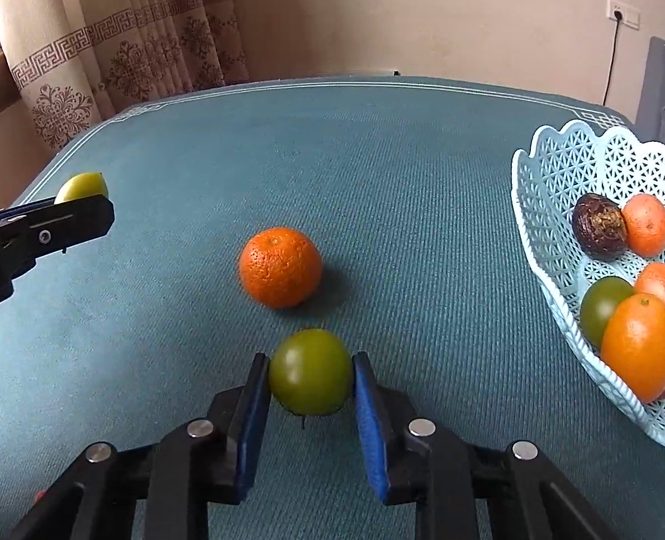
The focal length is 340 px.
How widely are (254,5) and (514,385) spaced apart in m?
1.423

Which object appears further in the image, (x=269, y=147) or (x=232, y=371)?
(x=269, y=147)

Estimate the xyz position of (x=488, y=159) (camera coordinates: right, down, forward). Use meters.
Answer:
(0.125, -0.088, 0.244)

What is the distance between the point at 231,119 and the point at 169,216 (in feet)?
0.524

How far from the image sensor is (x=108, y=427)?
0.131 metres

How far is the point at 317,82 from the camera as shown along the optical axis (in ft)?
1.285

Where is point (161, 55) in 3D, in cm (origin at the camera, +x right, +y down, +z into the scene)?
(-42.2, -55.0, 66.6)

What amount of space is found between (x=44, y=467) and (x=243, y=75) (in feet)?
4.606

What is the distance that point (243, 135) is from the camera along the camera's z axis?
11.89 inches

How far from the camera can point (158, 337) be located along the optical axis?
16.5 cm

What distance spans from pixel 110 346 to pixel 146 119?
359 millimetres

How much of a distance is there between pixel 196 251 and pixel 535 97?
0.423 meters

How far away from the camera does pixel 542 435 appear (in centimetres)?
11.4

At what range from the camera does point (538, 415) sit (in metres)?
0.120

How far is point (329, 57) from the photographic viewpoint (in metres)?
1.157

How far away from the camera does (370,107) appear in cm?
32.1

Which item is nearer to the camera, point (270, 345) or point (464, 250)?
point (270, 345)

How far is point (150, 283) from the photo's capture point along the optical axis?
19.0 cm

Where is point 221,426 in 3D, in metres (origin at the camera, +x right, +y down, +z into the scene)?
(-0.028, 0.040, 0.077)

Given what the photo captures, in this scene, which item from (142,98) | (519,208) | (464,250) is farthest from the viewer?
(142,98)

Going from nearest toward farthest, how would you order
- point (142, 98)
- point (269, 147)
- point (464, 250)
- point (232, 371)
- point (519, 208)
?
point (519, 208)
point (232, 371)
point (464, 250)
point (269, 147)
point (142, 98)

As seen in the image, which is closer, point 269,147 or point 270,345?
point 270,345

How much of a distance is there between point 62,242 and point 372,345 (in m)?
0.141
